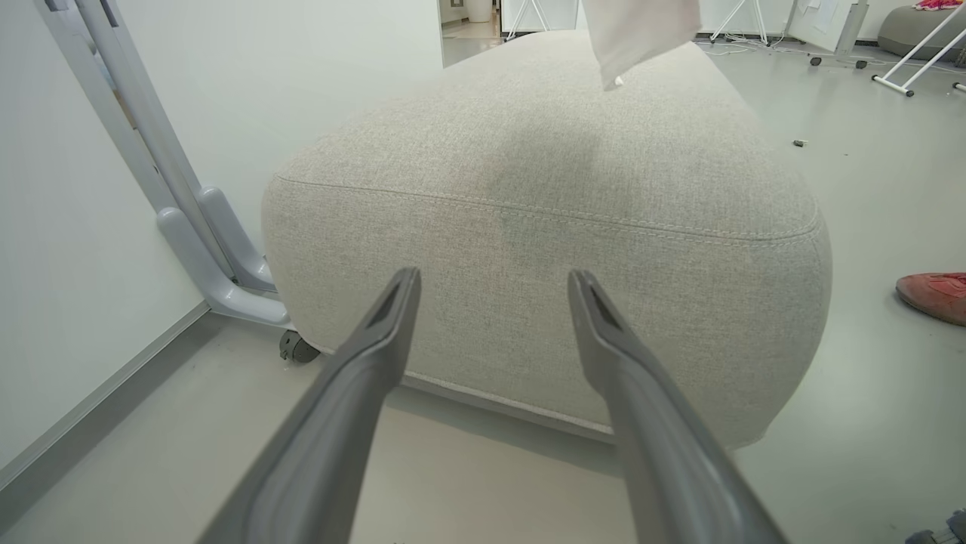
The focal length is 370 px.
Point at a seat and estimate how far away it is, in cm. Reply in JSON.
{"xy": [544, 190], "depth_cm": 29.3}
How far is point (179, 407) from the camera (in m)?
0.503
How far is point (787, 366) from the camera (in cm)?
26.9
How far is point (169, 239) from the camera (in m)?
0.508
